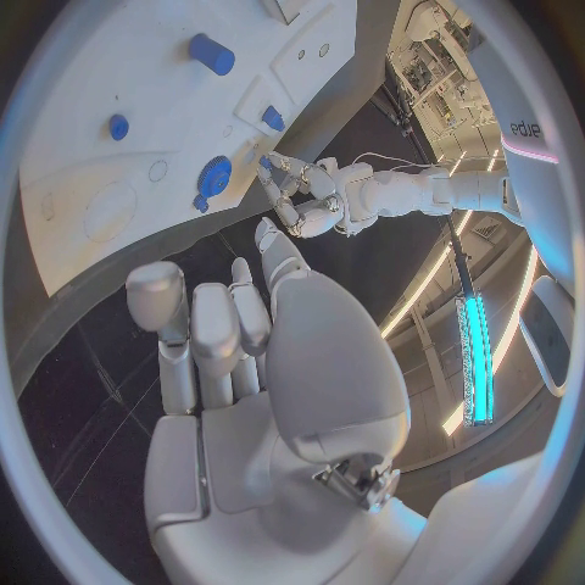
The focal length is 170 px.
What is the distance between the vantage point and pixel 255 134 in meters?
0.223

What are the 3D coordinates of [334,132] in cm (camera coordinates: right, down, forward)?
(18.6, -49.7, 50.5)

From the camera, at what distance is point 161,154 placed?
0.117 m

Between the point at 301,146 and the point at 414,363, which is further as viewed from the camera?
the point at 414,363

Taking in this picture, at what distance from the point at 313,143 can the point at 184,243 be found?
1.532 feet

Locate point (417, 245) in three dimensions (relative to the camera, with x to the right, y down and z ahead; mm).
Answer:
(787, -223, 785)

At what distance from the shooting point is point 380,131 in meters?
0.498

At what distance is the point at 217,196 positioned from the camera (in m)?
0.282

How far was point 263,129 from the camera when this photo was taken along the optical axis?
21.8cm

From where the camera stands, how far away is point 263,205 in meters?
0.560

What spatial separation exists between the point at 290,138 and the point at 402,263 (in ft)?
2.905

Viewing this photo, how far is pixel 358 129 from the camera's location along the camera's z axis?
52.0 centimetres

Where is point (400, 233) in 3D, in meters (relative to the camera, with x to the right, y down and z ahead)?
(0.651, -0.268, 0.782)

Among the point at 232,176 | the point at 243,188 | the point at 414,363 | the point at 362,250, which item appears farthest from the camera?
the point at 414,363

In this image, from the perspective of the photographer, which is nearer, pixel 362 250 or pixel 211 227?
pixel 211 227

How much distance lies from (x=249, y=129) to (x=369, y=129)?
0.619m

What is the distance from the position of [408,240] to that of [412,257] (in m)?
0.096

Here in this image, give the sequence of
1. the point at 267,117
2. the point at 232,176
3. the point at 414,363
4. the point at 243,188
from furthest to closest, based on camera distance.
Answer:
the point at 414,363
the point at 243,188
the point at 232,176
the point at 267,117

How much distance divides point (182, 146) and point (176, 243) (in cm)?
17.1

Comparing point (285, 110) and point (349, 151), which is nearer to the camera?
point (285, 110)

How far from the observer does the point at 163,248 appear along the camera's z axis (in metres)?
0.239

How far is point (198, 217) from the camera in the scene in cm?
27.7

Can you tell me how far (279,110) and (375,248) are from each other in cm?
82.5
